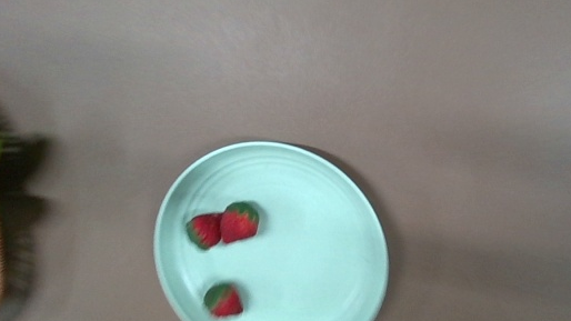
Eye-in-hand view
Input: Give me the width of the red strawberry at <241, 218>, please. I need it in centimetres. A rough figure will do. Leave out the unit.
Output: 3
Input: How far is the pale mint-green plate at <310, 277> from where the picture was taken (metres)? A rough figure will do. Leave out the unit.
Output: 0.37
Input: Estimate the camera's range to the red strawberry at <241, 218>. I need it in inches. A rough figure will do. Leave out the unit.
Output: 14
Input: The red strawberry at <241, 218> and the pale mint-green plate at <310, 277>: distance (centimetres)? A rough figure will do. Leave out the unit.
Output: 8
